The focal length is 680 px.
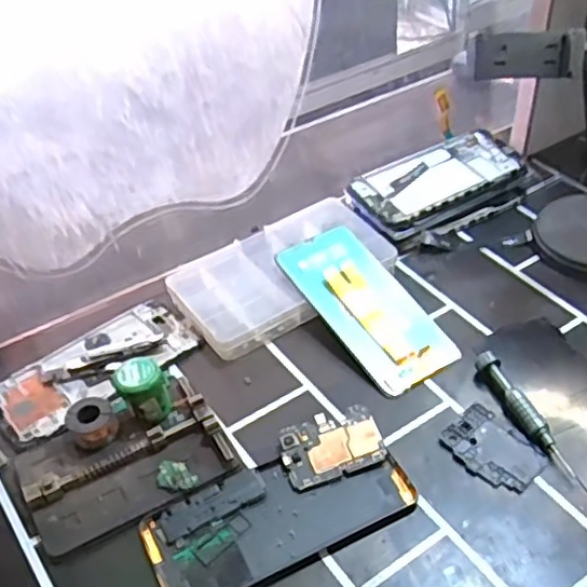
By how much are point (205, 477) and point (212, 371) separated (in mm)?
101

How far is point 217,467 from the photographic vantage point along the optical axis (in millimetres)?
438

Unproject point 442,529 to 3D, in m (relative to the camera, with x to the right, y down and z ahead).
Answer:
(0.092, 0.145, 0.395)

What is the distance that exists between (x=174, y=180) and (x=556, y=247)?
1.036ft

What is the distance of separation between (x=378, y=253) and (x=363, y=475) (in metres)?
0.214

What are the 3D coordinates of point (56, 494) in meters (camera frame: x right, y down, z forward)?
(-0.149, 0.129, 0.432)

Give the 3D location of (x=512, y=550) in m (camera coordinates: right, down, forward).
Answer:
(0.132, 0.155, 0.380)

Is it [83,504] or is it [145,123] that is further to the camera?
[145,123]

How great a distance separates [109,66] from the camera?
49.4 centimetres

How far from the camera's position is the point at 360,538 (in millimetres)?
395

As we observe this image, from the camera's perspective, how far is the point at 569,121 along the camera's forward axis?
66.0 cm

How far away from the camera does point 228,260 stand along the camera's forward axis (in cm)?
58.5

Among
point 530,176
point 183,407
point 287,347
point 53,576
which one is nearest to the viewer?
point 53,576

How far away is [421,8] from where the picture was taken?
1.879m

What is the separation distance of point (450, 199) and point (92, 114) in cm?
29.0

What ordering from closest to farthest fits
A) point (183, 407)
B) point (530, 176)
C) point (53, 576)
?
1. point (53, 576)
2. point (183, 407)
3. point (530, 176)

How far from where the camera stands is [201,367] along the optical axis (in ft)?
1.709

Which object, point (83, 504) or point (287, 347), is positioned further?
point (287, 347)

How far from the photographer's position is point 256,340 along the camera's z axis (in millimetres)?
534

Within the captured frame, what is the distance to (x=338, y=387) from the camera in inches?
19.06

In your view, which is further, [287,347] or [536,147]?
[536,147]

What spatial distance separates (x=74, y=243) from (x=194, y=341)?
0.111m

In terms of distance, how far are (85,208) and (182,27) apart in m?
0.142
